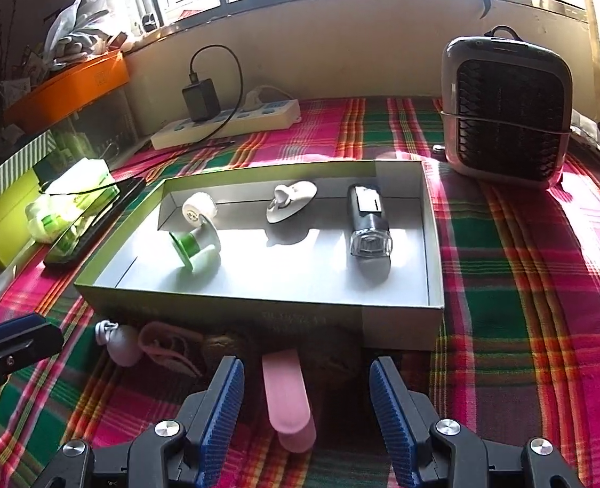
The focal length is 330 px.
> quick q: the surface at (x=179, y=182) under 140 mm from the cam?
Nope.
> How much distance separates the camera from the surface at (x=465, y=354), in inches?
5.8
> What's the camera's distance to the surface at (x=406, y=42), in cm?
45.3
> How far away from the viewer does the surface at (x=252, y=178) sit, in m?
0.286
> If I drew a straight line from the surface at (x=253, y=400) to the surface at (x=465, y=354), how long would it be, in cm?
11.4
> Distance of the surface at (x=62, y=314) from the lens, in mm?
237
